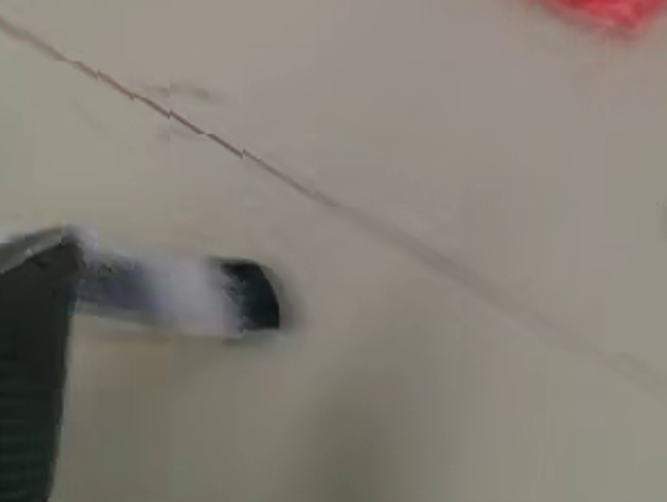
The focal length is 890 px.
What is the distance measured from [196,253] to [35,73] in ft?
0.240

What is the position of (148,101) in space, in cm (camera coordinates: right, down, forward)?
(-5.2, -4.2, 24.4)

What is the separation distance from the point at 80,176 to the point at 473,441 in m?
0.112

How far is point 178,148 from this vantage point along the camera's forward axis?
23.4 cm

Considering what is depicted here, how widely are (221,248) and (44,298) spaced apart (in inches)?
4.88

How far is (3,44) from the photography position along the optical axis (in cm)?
24.0

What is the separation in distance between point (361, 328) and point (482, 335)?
0.102 ft

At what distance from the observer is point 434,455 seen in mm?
191

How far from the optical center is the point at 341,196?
240 mm

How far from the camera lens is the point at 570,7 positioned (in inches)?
14.24

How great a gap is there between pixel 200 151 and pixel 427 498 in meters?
0.108

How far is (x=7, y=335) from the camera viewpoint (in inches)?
3.16

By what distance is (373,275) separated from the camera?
223 millimetres

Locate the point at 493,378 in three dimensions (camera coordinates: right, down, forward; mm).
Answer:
(37, 30, 211)

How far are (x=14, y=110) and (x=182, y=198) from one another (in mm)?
50

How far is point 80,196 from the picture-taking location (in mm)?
212

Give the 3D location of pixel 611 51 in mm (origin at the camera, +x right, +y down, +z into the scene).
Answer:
(110, -79, 347)

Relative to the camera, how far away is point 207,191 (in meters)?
0.227
